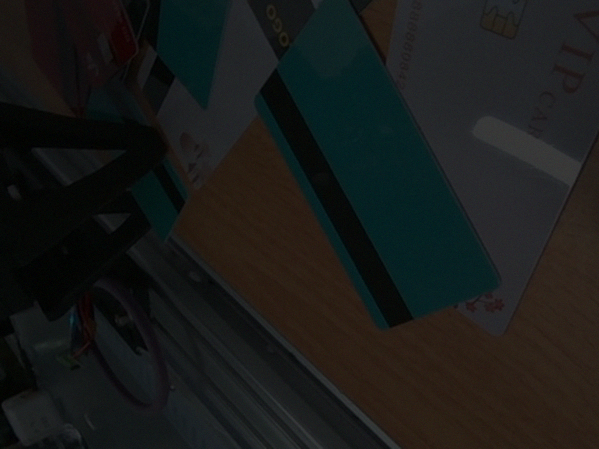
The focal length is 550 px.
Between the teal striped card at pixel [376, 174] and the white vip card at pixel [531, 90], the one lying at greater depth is the teal striped card.
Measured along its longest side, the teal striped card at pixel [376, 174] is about 3.4 inches.
